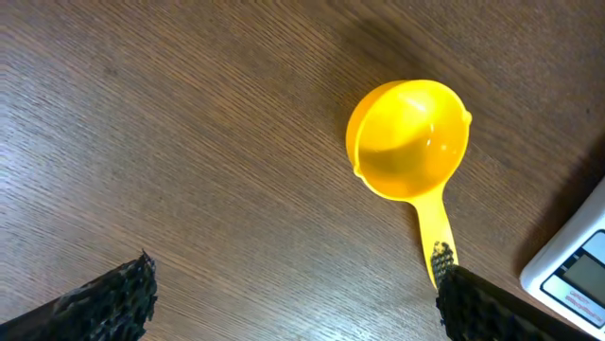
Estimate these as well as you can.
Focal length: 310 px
Describe the move, relative to the hand, that would put the fingertips at the scoop at x=408, y=137. [cm]
right: 6.6 cm; up: 0.6 cm; forward: 11.0 cm

